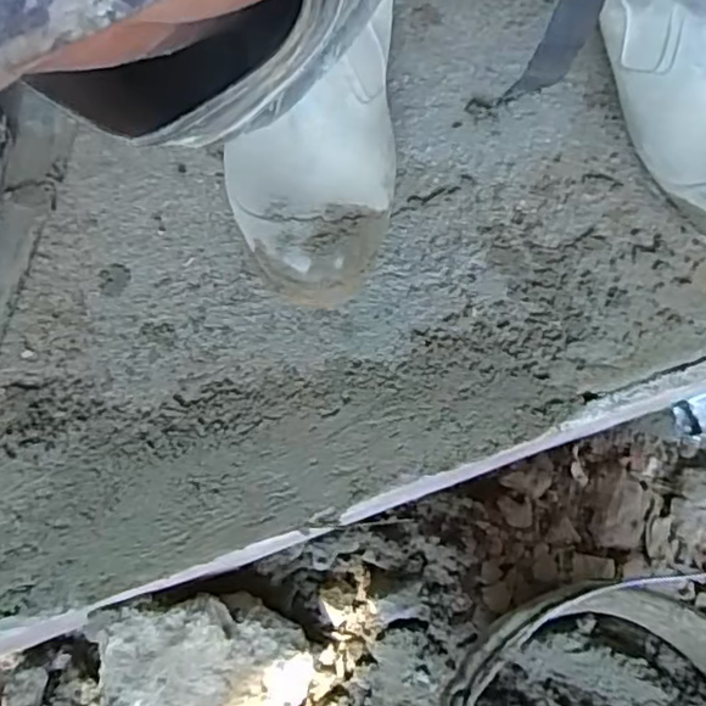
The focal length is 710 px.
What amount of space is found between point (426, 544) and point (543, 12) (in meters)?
0.438

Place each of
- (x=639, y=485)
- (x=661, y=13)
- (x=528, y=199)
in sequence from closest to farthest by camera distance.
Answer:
(x=661, y=13) → (x=528, y=199) → (x=639, y=485)

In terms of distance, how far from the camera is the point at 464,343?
0.464 metres

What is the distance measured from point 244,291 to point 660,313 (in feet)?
0.902

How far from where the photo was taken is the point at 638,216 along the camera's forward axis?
484mm

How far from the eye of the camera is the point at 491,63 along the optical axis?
20.24 inches

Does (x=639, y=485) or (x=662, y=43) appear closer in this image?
(x=662, y=43)

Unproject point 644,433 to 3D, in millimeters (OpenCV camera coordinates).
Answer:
(266, 74, 650)

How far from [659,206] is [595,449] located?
253mm

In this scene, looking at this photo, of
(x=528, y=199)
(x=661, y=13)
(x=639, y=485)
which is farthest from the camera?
(x=639, y=485)

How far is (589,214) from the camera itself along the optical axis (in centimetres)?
48.5

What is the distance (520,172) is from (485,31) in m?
0.118

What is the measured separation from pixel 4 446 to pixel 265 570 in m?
0.251

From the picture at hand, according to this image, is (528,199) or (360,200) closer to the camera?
(360,200)

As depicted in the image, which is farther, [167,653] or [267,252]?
[167,653]

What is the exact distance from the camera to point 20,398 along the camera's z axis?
1.517 ft

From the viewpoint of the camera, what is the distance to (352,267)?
43.4cm

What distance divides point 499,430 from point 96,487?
256 millimetres

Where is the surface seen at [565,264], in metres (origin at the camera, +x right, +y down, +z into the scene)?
(0.142, -0.059, 0.476)

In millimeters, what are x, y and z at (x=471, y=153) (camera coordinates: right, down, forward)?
(84, -140, 498)

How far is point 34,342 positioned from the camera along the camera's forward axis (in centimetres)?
47.0

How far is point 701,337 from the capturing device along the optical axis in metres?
0.463

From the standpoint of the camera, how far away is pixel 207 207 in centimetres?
49.2
